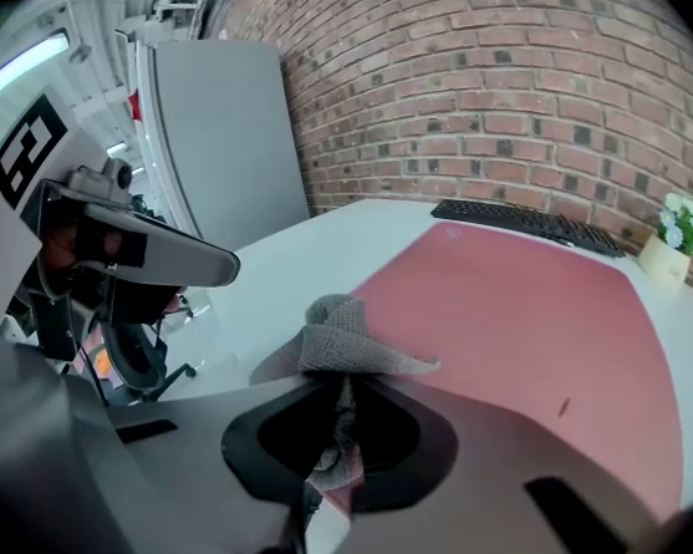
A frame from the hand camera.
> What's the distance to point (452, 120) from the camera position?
0.365 metres.
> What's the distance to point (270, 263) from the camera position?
0.334 metres.
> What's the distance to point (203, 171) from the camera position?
0.483 metres.
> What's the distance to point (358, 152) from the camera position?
0.605 metres.
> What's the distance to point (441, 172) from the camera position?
0.465 metres.
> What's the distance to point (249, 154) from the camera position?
0.578 metres.
